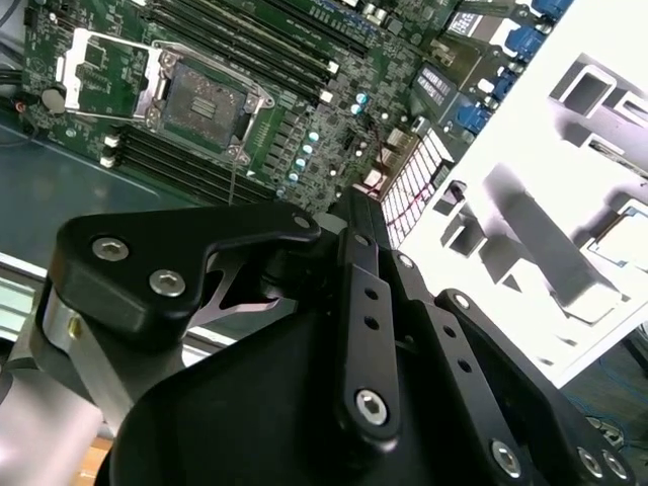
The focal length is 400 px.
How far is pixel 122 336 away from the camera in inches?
2.86

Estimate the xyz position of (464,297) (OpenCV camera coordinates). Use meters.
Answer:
(0.044, 0.018, 0.124)

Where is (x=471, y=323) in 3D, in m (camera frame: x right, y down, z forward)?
(0.042, 0.024, 0.113)

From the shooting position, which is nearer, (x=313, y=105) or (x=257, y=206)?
(x=257, y=206)

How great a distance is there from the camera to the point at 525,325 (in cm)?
47.2

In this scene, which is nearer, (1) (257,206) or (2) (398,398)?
(2) (398,398)

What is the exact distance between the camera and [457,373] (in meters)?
0.082

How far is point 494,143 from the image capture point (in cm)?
18.8

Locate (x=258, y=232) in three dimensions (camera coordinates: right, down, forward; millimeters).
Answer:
(-17, -2, 104)

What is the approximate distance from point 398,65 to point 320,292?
0.255 meters

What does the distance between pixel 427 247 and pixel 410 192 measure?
0.050 metres

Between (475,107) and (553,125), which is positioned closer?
(475,107)

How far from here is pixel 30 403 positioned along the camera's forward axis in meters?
0.390

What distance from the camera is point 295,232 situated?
0.112 metres

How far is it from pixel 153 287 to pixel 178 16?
0.291m

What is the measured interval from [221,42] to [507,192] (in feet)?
0.929

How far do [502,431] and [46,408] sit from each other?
465 millimetres

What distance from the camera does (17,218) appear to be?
272mm

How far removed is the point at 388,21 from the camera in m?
0.293

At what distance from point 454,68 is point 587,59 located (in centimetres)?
15.6

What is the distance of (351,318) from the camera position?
0.084 meters

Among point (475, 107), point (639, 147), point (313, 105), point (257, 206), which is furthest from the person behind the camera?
point (639, 147)

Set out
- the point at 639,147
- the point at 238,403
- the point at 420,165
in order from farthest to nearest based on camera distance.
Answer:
the point at 639,147
the point at 420,165
the point at 238,403
